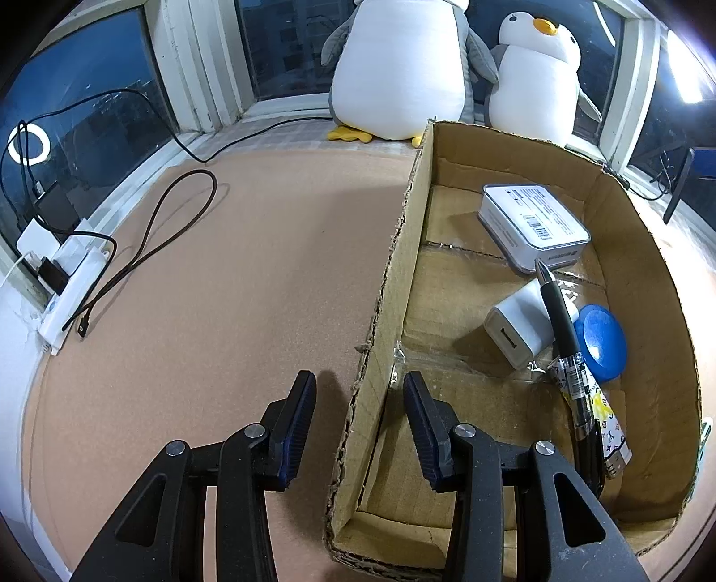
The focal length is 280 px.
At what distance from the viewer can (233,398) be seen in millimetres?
137

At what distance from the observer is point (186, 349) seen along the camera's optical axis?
154 millimetres

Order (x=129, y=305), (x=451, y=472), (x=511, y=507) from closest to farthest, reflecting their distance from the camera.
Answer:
(x=451, y=472) < (x=511, y=507) < (x=129, y=305)

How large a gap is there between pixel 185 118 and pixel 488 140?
0.496 m

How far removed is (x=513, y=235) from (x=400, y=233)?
3.66 inches

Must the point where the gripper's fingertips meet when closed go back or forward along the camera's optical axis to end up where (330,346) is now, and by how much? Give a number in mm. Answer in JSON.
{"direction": "forward", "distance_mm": 21}

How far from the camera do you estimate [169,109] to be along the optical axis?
310mm

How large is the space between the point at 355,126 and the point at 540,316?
28.7 centimetres

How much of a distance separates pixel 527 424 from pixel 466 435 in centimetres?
6.7

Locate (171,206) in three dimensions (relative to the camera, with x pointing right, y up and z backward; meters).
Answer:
(-0.217, 0.115, -0.252)

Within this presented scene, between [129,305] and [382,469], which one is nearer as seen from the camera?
[382,469]

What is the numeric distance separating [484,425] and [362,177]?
0.224 meters

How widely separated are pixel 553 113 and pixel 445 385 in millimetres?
336

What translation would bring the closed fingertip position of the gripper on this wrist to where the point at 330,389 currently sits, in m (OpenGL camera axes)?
(-0.014, -0.008, -0.007)

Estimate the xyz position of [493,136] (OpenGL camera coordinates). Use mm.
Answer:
(108, 136, -173)

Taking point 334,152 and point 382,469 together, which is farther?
point 334,152

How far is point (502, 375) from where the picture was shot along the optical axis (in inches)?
5.07

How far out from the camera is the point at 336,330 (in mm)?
156

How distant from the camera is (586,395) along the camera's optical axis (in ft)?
0.310

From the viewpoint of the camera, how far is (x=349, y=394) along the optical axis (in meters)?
0.135

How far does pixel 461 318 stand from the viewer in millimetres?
151

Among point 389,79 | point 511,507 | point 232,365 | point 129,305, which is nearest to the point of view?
point 511,507

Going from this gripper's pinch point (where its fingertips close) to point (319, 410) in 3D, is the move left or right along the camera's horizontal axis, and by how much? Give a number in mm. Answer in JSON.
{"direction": "left", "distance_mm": 20}

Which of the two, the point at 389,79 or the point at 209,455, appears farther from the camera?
the point at 389,79

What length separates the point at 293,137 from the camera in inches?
12.51

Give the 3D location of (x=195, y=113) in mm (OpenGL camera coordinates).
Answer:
(-294, 345, -342)

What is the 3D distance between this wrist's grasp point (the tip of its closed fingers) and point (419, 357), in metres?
0.034
